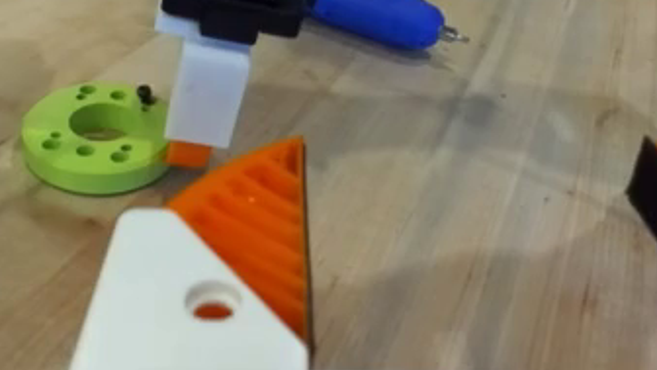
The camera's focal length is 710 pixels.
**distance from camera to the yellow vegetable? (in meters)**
I can't tell, because I don't see any yellow vegetable.

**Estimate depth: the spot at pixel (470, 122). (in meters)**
0.514 m

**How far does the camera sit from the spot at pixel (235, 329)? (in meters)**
0.129 m

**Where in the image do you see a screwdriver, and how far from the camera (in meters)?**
(358, 0), 0.562 m

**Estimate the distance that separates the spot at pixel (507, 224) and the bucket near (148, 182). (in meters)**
I don't see any bucket in this image.

